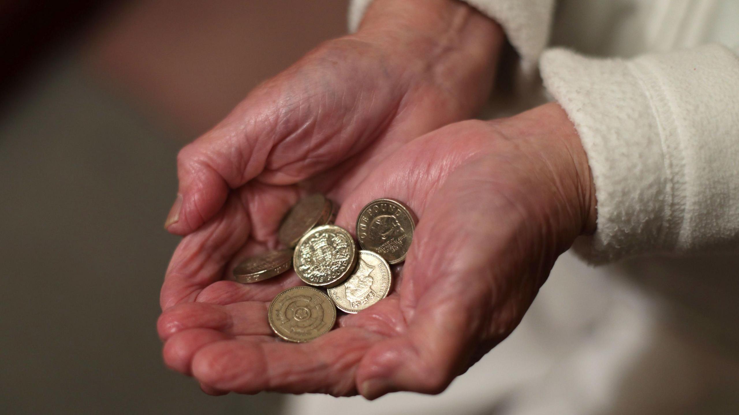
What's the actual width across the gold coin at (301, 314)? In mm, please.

23 mm.

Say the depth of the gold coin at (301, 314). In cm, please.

23.1 cm.

